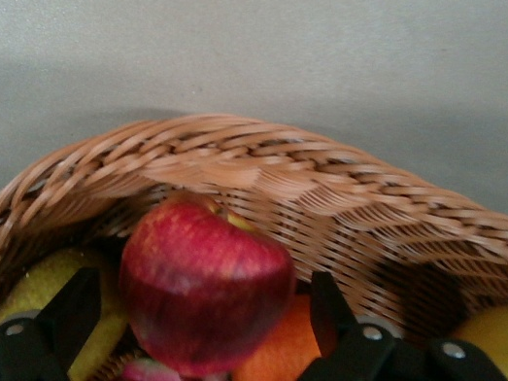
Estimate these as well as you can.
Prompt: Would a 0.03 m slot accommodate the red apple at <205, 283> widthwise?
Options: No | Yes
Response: No

